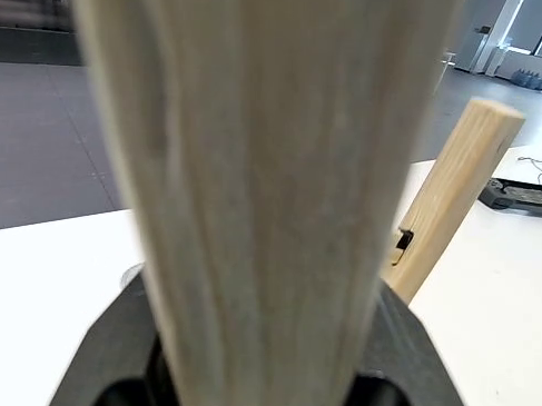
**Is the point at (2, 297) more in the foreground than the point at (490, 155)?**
no

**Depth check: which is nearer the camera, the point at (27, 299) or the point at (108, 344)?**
the point at (108, 344)

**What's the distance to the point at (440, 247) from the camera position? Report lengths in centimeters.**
about 15.2 cm

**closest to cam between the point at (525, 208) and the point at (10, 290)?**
the point at (10, 290)

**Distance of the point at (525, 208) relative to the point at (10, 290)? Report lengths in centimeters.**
about 84.9 cm

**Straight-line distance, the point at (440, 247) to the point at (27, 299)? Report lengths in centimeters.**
about 35.2 cm

